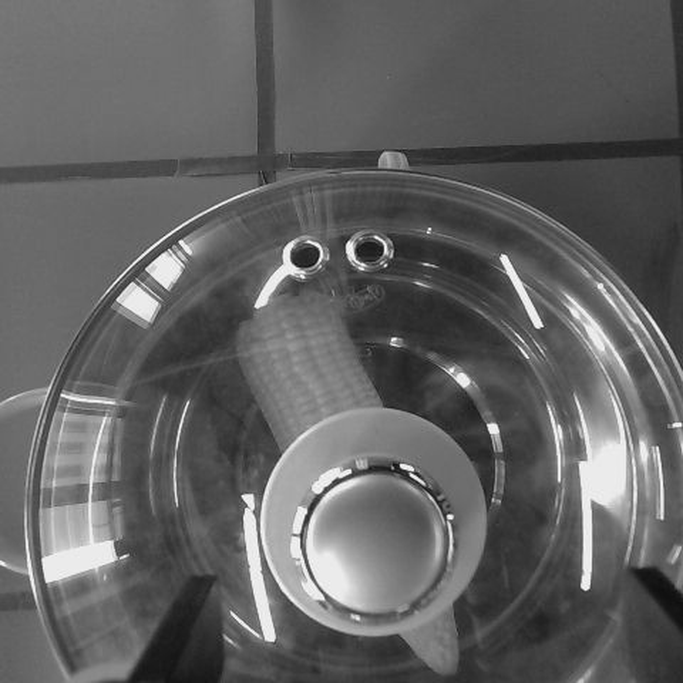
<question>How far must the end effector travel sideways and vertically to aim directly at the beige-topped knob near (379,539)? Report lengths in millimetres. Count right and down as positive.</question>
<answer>[-9, -8]</answer>
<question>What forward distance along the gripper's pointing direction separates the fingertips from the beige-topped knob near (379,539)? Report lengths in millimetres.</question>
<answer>7</answer>
